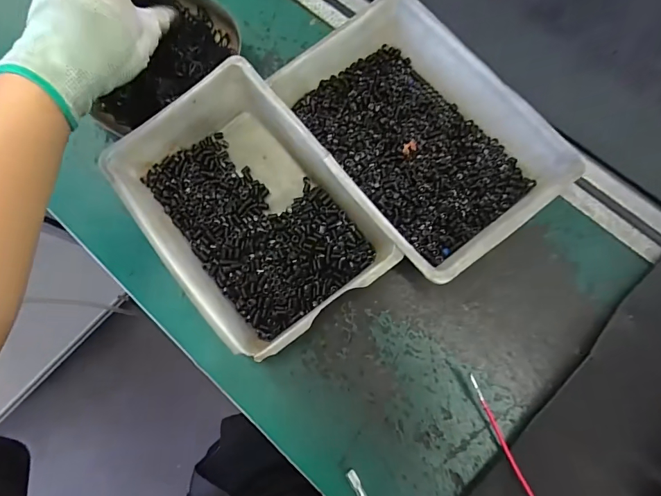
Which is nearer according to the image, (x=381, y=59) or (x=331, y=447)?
(x=331, y=447)

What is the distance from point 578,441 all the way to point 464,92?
290mm

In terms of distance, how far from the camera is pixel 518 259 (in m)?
0.328

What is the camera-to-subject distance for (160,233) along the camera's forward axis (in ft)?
0.991

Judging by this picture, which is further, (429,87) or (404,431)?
(429,87)

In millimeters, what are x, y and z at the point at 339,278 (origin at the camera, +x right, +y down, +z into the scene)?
(7, 24, 316)

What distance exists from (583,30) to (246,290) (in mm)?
380

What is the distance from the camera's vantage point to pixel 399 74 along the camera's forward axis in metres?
0.359

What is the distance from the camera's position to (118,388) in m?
1.009

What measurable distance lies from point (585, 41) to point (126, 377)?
112.3 cm

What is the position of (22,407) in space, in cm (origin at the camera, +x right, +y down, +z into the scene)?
(-71.0, 36.8, 89.8)

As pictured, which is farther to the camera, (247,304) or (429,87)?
(429,87)

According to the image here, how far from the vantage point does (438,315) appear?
1.053ft

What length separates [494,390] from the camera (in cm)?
30.5

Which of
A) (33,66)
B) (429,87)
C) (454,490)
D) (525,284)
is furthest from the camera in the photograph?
(429,87)

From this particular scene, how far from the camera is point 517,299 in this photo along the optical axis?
322mm

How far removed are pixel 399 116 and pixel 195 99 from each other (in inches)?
6.67

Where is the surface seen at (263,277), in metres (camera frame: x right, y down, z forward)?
(-0.052, 0.023, 0.312)

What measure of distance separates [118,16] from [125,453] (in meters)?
1.071

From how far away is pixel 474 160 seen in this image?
1.079 feet

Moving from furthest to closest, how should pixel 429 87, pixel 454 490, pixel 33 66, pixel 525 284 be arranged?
pixel 429 87
pixel 525 284
pixel 454 490
pixel 33 66

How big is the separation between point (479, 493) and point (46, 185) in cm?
37.2

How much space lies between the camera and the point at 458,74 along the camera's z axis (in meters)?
0.323
